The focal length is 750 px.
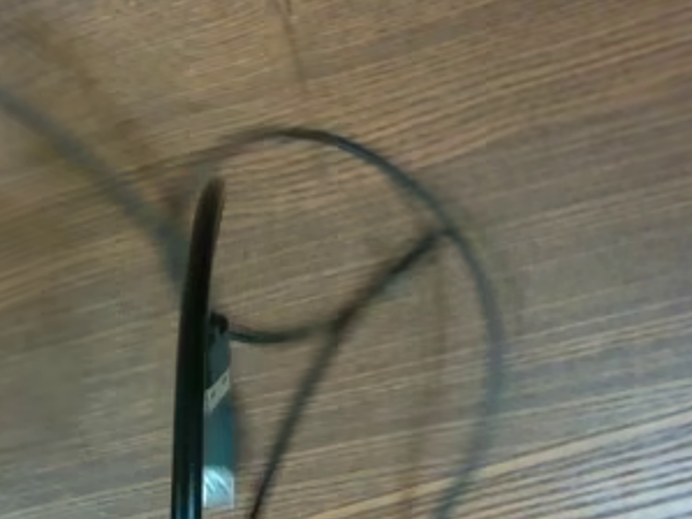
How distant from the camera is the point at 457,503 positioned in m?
0.31

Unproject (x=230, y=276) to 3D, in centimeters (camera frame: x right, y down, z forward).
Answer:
(-4.6, 0.7, 29.7)

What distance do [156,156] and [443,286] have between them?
12.4cm

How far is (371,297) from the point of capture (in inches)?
11.99

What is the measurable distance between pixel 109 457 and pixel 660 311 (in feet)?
0.73

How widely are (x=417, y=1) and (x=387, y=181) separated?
0.07 m

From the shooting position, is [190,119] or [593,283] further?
[593,283]

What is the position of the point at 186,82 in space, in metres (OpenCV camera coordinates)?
(-0.063, -0.070, 0.292)

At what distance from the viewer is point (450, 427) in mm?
311

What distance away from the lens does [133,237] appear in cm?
29.2

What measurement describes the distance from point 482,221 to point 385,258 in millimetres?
40

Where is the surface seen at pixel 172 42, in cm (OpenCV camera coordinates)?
(-6.8, -8.5, 29.1)

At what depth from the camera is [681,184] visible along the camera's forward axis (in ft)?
1.04

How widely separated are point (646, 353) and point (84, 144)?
0.23m

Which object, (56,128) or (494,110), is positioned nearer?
(56,128)

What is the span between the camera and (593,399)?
317mm

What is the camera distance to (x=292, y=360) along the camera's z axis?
0.30 m

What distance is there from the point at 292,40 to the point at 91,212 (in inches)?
4.08

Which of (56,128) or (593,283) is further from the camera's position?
(593,283)

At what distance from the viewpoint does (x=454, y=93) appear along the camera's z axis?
0.30 m

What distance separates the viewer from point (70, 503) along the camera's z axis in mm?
293
